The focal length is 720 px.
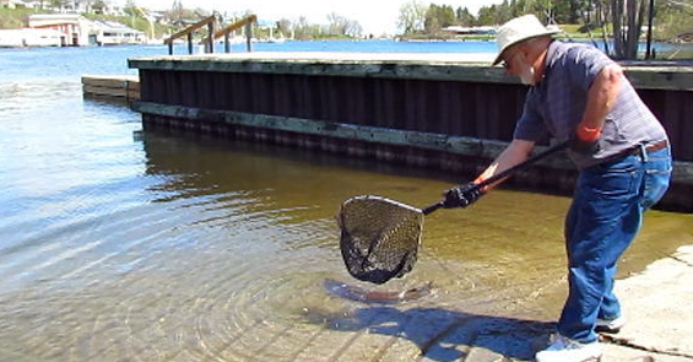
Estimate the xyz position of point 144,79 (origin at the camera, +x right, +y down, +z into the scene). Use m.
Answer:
(-4.99, -2.51, 17.86)

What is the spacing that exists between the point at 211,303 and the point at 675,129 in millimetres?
5808

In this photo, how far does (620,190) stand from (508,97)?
20.9 feet

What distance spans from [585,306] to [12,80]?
128 feet

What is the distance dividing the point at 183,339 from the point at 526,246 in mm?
3581

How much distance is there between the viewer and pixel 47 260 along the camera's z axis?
730 centimetres

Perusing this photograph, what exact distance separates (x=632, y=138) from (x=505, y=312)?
6.43ft

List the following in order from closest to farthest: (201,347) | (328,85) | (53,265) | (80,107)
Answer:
1. (201,347)
2. (53,265)
3. (328,85)
4. (80,107)

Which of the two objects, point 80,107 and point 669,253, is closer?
point 669,253

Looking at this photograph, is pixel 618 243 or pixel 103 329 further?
pixel 103 329

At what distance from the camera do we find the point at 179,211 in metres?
9.20

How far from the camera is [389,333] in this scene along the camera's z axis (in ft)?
16.6

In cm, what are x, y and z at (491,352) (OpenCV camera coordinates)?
(88, 105, 444)

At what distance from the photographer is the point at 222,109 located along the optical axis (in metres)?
15.4

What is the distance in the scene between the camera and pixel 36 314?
5.86 metres

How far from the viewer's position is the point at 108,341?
5.26 m

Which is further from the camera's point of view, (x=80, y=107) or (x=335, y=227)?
(x=80, y=107)

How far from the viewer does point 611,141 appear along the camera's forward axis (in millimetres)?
3811

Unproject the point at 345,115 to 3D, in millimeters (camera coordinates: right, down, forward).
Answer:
(-21, -1125, 12540)

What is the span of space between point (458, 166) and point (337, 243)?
12.8 feet

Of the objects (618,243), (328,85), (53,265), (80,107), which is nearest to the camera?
(618,243)

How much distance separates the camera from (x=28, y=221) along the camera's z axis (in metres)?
8.88

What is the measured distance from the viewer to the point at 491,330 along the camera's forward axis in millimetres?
4887
